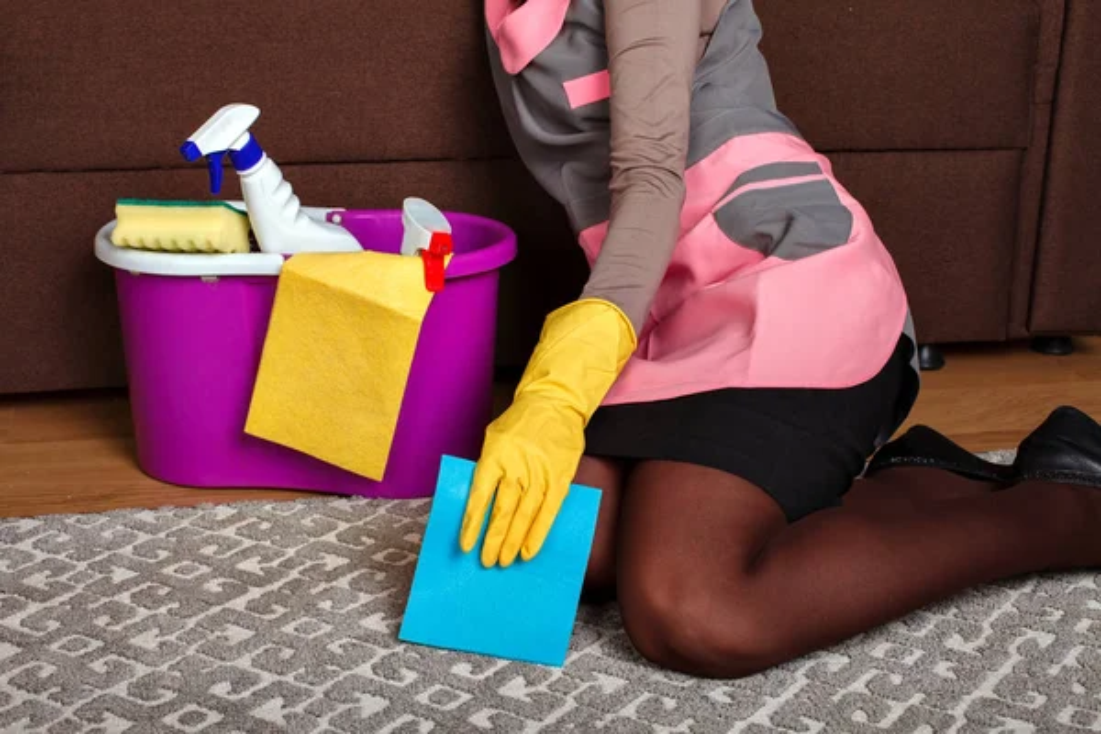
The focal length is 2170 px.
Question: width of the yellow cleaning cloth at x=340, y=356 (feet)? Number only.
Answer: 0.5

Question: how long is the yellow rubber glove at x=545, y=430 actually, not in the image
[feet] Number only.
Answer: 0.9

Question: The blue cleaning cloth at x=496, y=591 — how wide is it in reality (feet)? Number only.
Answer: 0.5

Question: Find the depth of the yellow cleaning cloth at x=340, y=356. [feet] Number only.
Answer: 7.7

